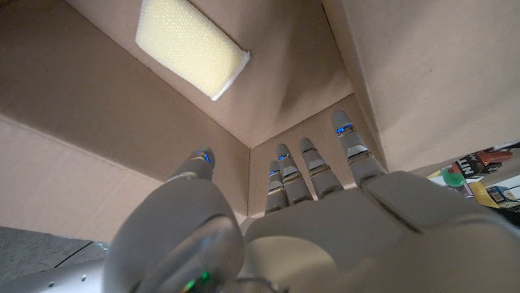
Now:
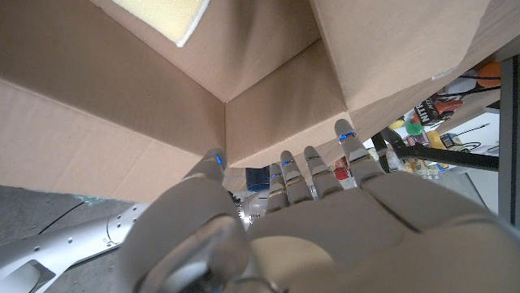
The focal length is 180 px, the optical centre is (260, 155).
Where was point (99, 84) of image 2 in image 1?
[137, 136]
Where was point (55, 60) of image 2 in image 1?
[103, 117]
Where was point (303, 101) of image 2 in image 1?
[335, 157]
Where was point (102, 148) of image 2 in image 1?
[130, 198]
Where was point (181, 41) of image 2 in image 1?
[216, 95]
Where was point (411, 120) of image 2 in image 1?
[449, 169]
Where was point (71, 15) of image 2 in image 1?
[124, 76]
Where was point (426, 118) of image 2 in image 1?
[470, 170]
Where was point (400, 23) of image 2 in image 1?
[465, 99]
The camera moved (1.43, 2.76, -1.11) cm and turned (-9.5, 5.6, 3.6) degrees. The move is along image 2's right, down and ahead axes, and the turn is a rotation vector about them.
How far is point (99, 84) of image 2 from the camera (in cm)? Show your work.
Match in image 1: (137, 136)
Lens distortion: small, but non-square pixels can throw off triangulation
Depth by eye ≈ 18.6 cm
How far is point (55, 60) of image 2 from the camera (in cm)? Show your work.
Match in image 1: (103, 117)
Lens distortion: small, but non-square pixels can throw off triangulation
Depth by eye ≈ 16.2 cm
